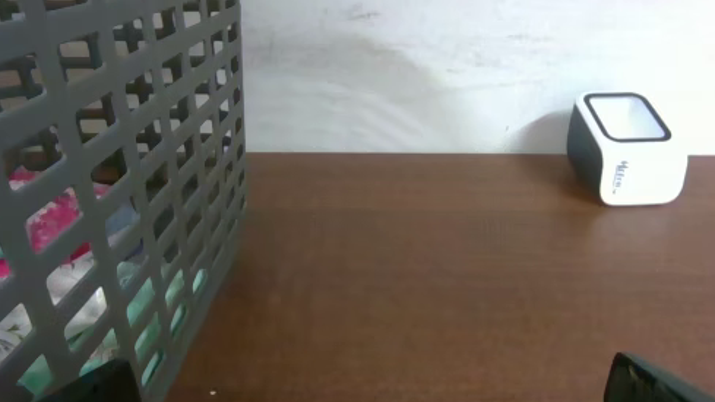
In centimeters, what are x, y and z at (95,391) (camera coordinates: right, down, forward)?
(-4.5, 3.3, 8.2)

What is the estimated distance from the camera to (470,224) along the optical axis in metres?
0.47

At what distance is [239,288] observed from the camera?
0.40 m

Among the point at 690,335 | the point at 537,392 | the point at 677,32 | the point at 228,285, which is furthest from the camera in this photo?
the point at 677,32

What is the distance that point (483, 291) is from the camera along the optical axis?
38.2 cm

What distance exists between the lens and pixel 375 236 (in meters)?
0.46

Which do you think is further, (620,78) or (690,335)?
(620,78)

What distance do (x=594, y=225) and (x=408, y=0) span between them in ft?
1.05

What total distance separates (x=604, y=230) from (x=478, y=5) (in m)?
0.29

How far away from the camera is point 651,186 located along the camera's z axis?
480mm

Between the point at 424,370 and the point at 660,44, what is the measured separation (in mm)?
487

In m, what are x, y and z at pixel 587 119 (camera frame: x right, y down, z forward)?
(0.251, -0.089, 0.509)

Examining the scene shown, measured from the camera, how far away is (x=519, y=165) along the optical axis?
0.59 metres

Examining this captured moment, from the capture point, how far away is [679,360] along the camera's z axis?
311 mm

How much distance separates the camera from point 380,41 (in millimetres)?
572

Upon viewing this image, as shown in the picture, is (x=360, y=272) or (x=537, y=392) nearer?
(x=537, y=392)

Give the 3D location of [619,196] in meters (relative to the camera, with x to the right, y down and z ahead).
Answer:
(0.274, -0.005, 0.485)

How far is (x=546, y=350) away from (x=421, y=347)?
87 millimetres

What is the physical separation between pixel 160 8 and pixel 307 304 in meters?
0.24

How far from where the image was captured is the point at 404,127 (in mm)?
621

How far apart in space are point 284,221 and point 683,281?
1.202 ft

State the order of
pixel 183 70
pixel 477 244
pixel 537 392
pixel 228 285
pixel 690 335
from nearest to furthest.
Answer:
pixel 183 70 < pixel 537 392 < pixel 690 335 < pixel 228 285 < pixel 477 244

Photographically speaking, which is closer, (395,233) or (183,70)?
(183,70)
